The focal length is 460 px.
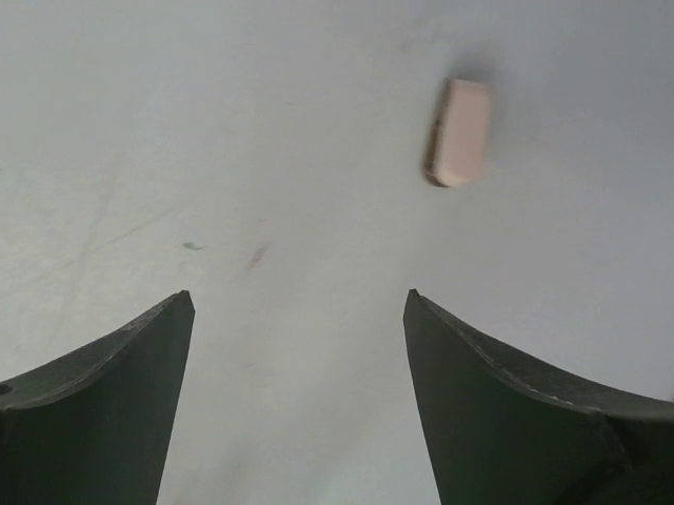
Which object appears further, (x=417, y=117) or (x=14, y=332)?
(x=14, y=332)

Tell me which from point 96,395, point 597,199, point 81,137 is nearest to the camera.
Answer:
point 96,395

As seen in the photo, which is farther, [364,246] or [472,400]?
[364,246]

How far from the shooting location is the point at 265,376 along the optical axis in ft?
1.10

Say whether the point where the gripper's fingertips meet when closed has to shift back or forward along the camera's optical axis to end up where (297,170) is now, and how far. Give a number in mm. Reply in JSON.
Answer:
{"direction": "forward", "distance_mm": 154}

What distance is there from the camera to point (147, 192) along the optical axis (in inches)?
11.88

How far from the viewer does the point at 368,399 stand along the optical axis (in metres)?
0.34

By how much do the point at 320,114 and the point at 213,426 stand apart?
9.64 inches

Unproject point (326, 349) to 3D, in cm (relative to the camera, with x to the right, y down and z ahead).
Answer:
(-0.8, 7.1, 33.3)

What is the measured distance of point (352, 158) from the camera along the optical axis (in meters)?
0.30

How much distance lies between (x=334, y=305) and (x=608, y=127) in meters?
0.21

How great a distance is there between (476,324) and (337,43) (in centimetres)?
21.4

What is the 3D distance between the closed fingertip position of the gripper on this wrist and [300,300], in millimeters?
176

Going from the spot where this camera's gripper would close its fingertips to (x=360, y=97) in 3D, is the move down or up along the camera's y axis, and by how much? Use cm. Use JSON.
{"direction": "up", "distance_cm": 11.7}

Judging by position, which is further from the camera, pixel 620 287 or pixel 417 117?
pixel 620 287

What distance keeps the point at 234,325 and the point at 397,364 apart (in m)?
0.12

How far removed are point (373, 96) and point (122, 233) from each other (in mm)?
194

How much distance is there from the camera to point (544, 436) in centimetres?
6.7

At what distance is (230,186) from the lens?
304 mm

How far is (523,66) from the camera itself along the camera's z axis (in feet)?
0.97

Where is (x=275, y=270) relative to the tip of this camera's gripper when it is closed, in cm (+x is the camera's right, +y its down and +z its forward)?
(-3.0, -0.4, 16.9)

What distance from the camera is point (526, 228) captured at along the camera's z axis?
319mm

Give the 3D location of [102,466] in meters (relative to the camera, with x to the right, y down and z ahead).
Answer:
(-0.043, 0.039, 0.079)

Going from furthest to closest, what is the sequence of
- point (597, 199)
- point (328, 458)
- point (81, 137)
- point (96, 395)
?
1. point (328, 458)
2. point (597, 199)
3. point (81, 137)
4. point (96, 395)

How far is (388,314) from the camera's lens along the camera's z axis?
328mm

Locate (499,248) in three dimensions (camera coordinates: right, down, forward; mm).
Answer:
(111, -3, 321)

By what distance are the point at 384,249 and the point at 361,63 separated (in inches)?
4.84
